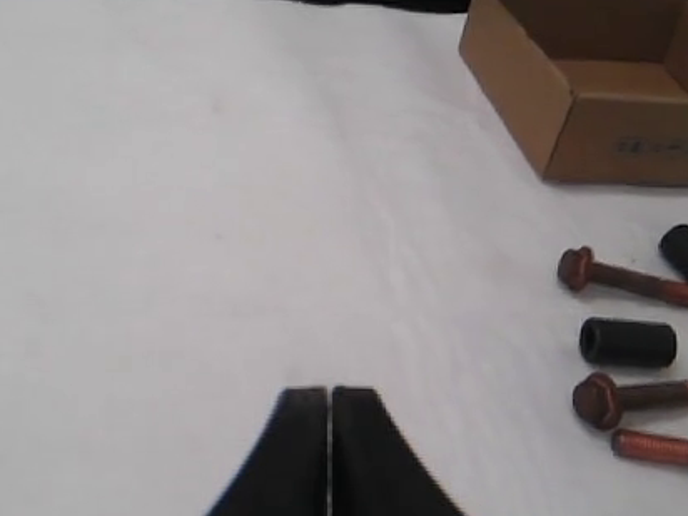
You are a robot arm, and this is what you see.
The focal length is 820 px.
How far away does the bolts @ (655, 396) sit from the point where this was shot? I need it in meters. 0.323 meters
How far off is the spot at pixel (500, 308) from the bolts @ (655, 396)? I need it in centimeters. 7.2 centimeters
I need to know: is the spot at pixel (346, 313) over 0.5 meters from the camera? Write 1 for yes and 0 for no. 0
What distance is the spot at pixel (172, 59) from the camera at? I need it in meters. 0.482 meters
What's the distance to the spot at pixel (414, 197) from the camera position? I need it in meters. 0.414 meters
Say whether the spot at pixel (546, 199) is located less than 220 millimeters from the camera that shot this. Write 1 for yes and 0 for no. 0
